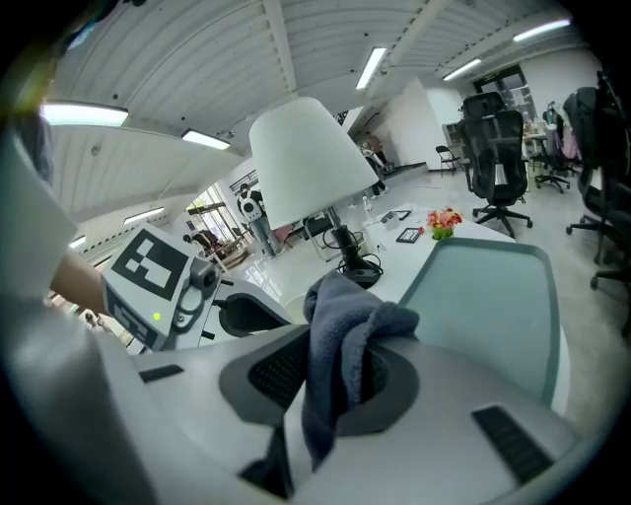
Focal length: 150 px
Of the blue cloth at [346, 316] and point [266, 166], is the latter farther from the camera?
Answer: yes
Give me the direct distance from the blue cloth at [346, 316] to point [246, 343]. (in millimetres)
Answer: I'd say 56 millimetres.
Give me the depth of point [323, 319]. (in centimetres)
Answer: It's 8.9 centimetres away.
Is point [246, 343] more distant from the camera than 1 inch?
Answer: yes
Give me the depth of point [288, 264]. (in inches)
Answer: The camera is 99.9 inches from point [288, 264].
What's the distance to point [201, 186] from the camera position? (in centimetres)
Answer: Estimated at 356.6 centimetres.
